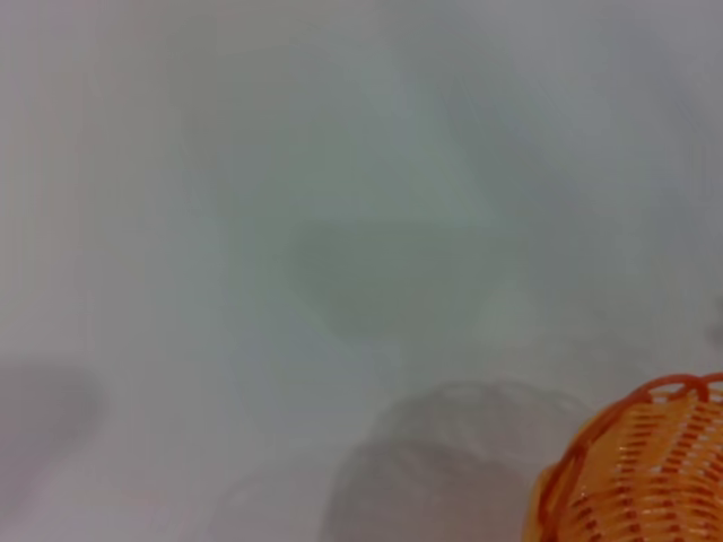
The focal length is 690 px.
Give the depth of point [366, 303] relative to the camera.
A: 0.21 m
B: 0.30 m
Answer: B: 0.30 m
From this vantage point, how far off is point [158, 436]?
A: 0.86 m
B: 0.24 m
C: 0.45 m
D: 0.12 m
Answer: B: 0.24 m
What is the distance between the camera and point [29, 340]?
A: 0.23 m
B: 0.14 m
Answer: A: 0.23 m
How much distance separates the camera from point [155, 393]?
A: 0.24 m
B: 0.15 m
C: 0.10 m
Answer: A: 0.24 m
